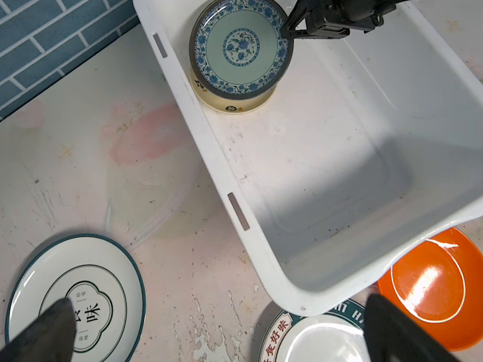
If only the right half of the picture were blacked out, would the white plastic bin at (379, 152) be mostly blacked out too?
yes

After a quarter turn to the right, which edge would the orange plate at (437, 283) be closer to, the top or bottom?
bottom

